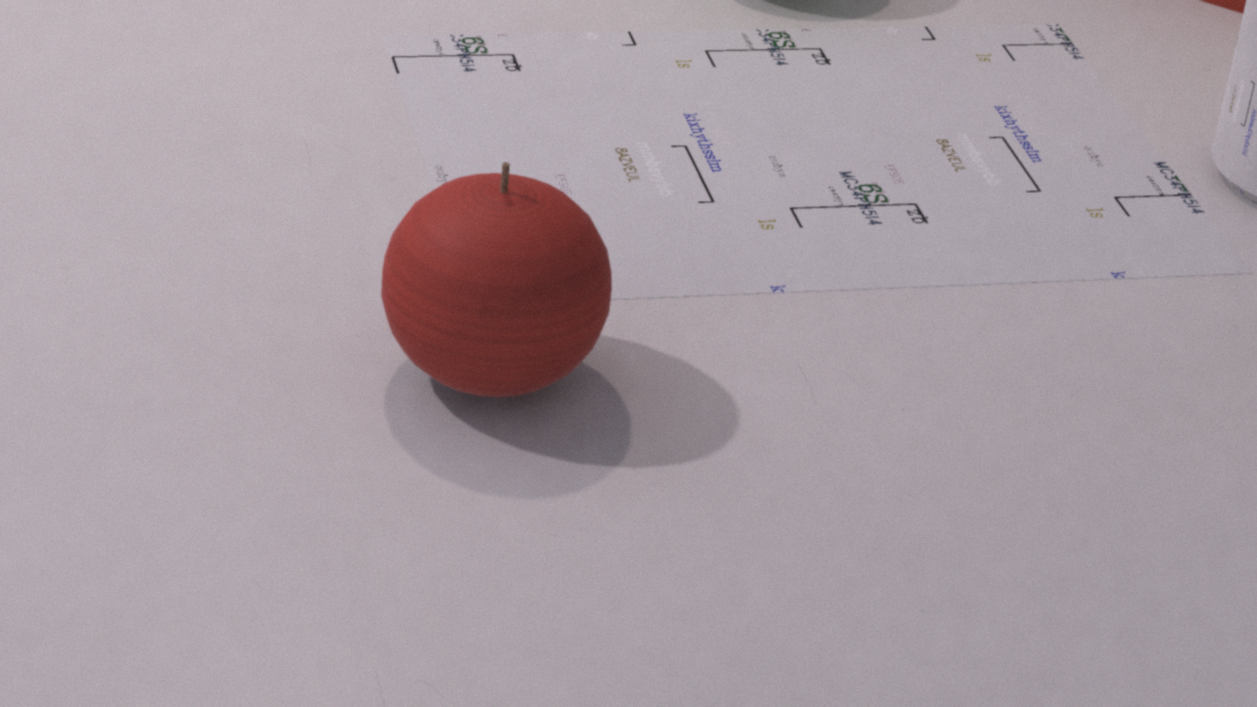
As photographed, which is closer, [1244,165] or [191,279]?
[191,279]

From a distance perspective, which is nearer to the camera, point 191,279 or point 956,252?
point 191,279

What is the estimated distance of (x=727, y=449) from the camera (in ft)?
2.955

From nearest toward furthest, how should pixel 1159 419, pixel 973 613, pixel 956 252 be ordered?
pixel 973 613
pixel 1159 419
pixel 956 252

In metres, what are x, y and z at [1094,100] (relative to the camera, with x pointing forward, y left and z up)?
(1.141, -0.193, 0.105)

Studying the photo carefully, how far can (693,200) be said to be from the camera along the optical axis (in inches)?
40.89

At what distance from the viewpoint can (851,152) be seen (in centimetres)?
108.3

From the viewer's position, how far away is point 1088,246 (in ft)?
3.400

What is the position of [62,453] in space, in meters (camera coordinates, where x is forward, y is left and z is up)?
(0.865, 0.178, -0.031)

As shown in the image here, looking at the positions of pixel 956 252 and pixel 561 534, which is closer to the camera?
pixel 561 534

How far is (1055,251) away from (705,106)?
0.161m

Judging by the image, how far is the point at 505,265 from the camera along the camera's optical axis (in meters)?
0.871

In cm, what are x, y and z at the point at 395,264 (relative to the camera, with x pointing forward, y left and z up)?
(88.7, 7.5, 2.9)

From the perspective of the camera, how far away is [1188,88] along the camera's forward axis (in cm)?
116.0

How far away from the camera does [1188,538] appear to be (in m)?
0.882

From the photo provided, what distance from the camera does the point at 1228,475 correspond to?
36.00 inches

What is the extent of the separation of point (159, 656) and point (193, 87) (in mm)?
351

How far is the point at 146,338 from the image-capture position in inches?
36.42

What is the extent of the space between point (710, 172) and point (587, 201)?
56 mm

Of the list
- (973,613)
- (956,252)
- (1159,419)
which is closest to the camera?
(973,613)

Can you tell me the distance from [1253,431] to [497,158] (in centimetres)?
30.4

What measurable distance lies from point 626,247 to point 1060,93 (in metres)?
0.238

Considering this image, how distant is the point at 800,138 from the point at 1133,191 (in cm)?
13.2
